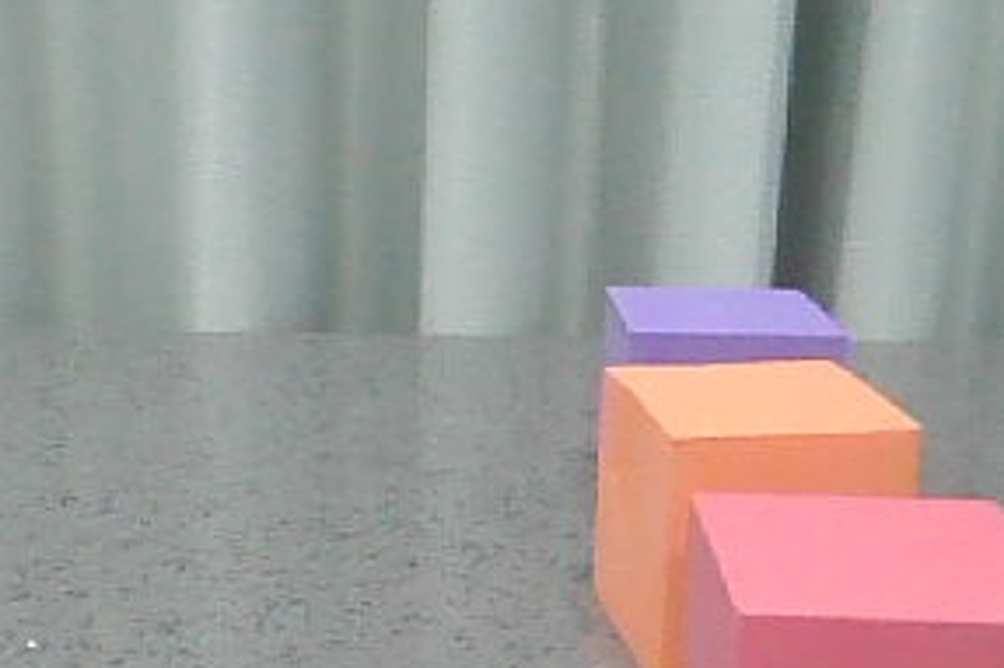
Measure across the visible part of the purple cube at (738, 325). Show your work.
True span ≈ 6.5 cm
Edges: (606, 325), (841, 325)
Span in the image = 841 - 606 = 235 px
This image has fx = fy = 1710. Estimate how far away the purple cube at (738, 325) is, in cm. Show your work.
Distance = focal length · true span / span in the image = 1710 · 6.5 / 235 = 47.3 cm
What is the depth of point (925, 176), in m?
0.708
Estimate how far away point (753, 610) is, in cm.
28.4
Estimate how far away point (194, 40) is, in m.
0.675
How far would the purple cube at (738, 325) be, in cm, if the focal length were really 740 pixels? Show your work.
Distance = focal length · true span / span in the image = 740 · 6.5 / 235 = 20.5 cm
